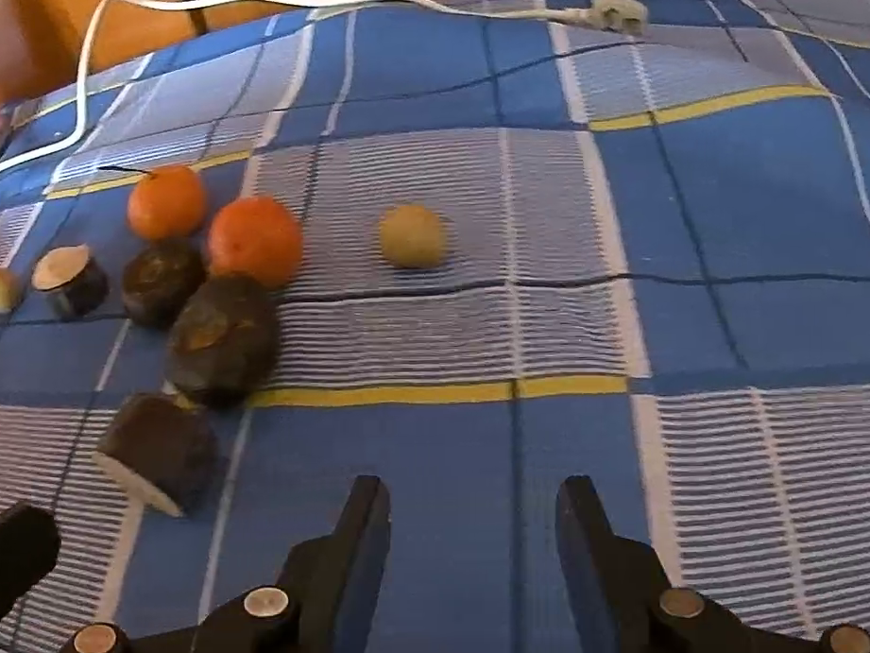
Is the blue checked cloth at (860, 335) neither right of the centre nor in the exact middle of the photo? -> No
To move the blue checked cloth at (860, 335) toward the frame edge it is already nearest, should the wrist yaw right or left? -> Left
